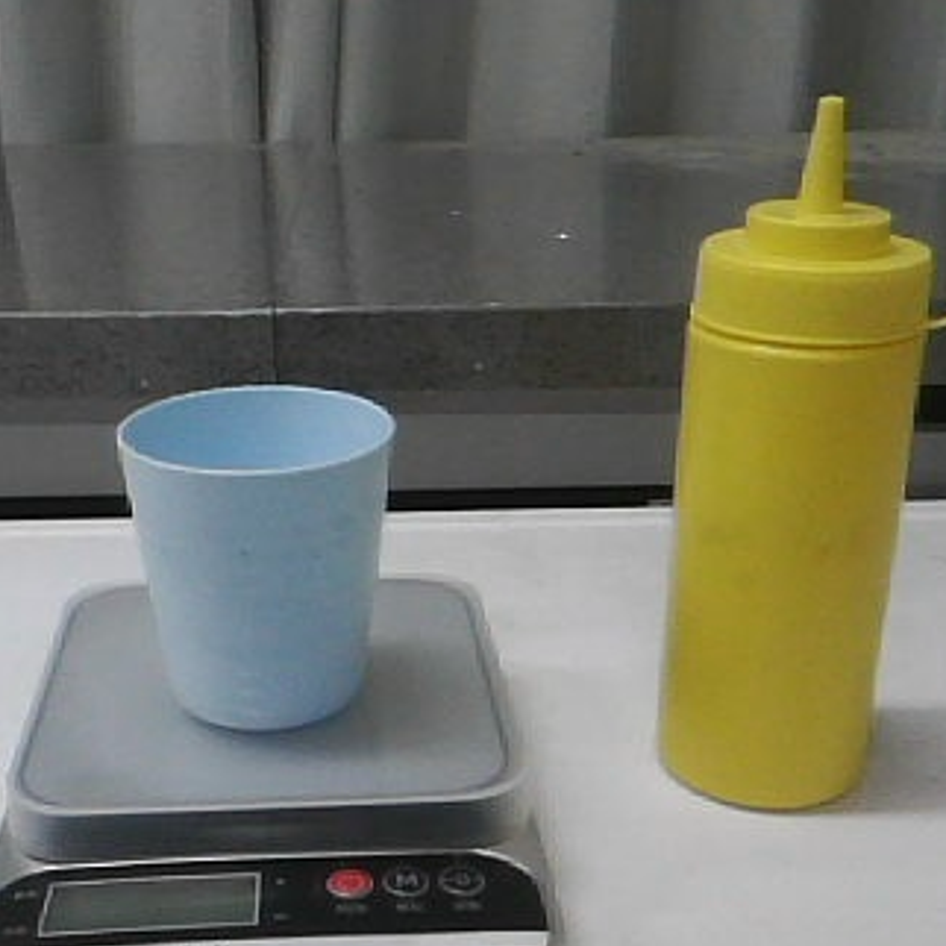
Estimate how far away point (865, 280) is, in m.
0.374
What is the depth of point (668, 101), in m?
1.257
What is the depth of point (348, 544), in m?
0.384
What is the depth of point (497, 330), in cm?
62.9
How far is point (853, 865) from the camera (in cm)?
41.0
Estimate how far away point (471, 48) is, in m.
1.236
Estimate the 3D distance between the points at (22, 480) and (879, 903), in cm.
43.2
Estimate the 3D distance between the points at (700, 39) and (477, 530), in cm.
79.8
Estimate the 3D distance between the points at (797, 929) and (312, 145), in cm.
96.1
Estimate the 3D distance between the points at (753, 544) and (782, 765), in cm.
7.0
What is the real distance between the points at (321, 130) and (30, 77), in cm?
24.2
